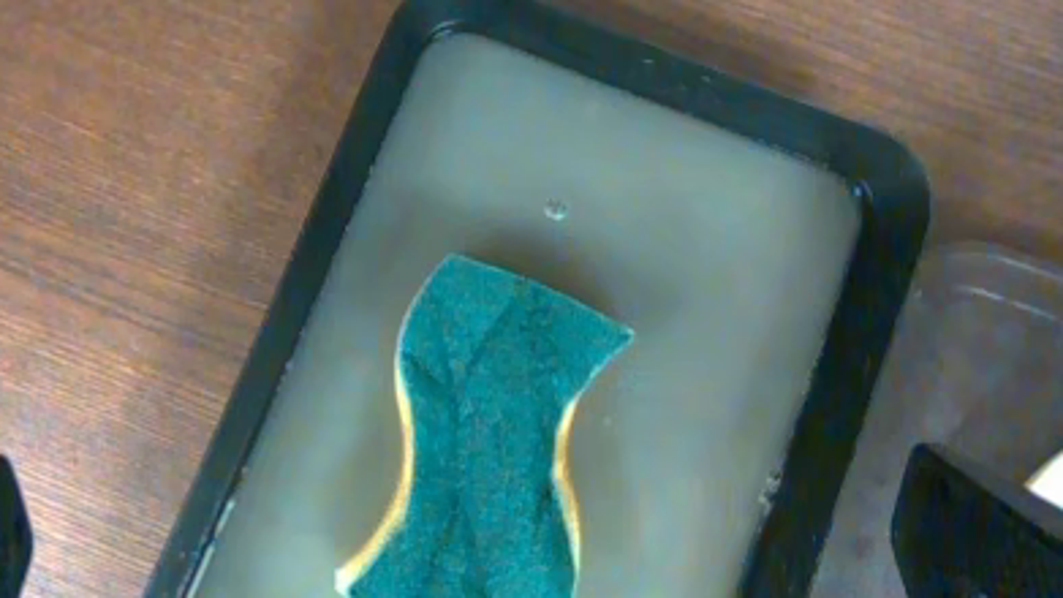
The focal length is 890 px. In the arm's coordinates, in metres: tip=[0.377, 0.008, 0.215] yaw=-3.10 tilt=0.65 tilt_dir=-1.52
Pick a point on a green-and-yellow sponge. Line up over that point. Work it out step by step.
Green-and-yellow sponge: at (468, 561)
Spot straight below the gripper: (467, 406)
Error right in the picture ~ 0.001 m
Error up in the picture ~ -0.047 m
Picture right, in the arm's axes = (cos(yaw), sin(yaw)) = (cos(-3.10), sin(-3.10)) = (-0.999, -0.042)
Picture up, in the arm's axes = (-sin(yaw), cos(yaw)) = (0.042, -0.999)
Move = error right * picture right + error up * picture up = 0.001 * (-0.999, -0.042) + (-0.047) * (0.042, -0.999) = (-0.003, 0.047) m
New position = tip + move = (0.377, 0.008) + (-0.003, 0.047) = (0.374, 0.055) m
Length of the move = sqrt((-0.003)**2 + 0.047**2) = 0.047 m
Lined up to begin with (within 0.02 m)? 0.047 >= 0.02, so no
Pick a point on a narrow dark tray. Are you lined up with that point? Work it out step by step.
Narrow dark tray: at (449, 6)
Spot straight below the gripper: (467, 406)
Error right in the picture ~ -0.007 m
Error up in the picture ~ 0.139 m
Picture right, in the arm's axes = (cos(yaw), sin(yaw)) = (cos(-3.10), sin(-3.10)) = (-0.999, -0.042)
Picture up, in the arm's axes = (-sin(yaw), cos(yaw)) = (0.042, -0.999)
Move = error right * picture right + error up * picture up = -0.007 * (-0.999, -0.042) + 0.139 * (0.042, -0.999) = (0.013, -0.139) m
New position = tip + move = (0.377, 0.008) + (0.013, -0.139) = (0.390, -0.131) m
Length of the move = sqrt(0.013**2 + (-0.139)**2) = 0.140 m
Lined up (within 0.02 m)? 0.140 >= 0.02, so no
